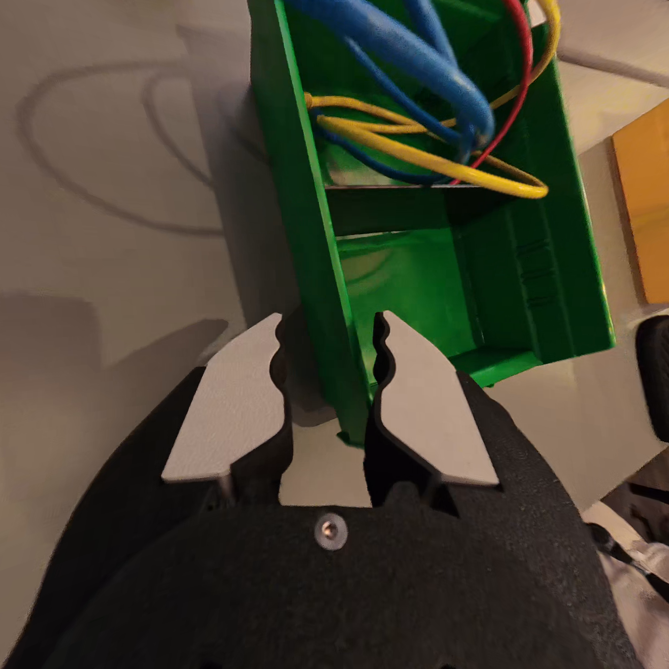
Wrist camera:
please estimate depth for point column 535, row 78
Around 204 mm
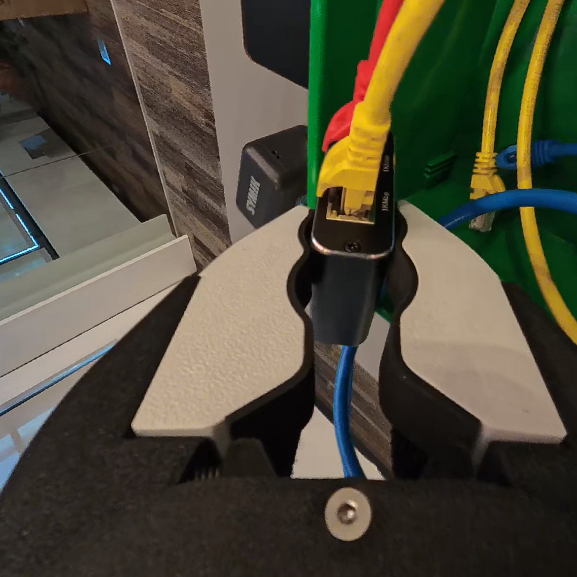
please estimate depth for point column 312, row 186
Around 160 mm
